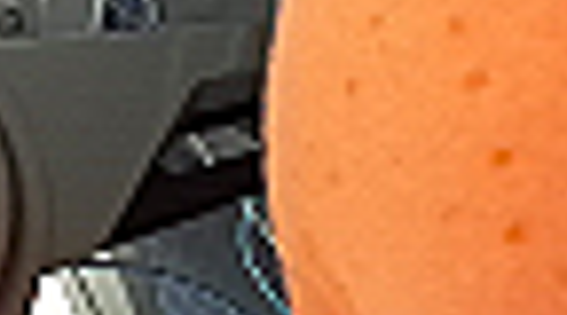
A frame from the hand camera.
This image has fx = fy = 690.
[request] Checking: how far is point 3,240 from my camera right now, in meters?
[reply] ~0.199 m
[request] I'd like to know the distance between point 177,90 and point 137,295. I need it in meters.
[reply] ~0.510 m
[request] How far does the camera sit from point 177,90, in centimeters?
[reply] ~28.8 cm
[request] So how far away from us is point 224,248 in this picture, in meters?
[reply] ~1.118 m
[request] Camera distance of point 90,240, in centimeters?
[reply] ~25.6 cm
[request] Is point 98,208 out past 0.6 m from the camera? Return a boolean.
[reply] False
